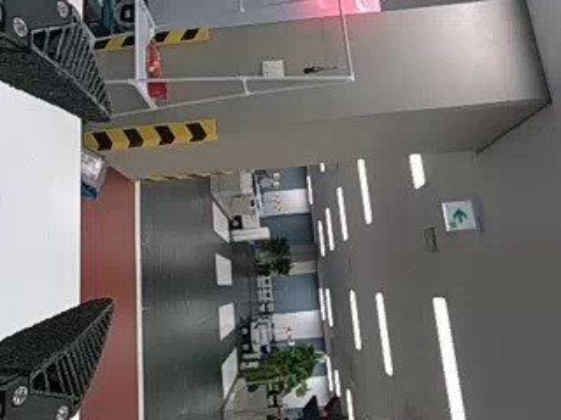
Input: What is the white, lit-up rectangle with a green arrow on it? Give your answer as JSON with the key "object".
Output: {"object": "exit sign"}
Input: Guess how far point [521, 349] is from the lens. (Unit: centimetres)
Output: About 267 cm
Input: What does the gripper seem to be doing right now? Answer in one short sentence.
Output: Its fingers are open next to a plain white surface, but no clear task can be made out.
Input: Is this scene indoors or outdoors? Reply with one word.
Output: Indoors
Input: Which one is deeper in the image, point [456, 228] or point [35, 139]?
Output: Point [456, 228]
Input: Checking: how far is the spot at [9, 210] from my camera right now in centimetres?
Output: About 41 cm
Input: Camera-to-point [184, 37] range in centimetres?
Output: About 230 cm
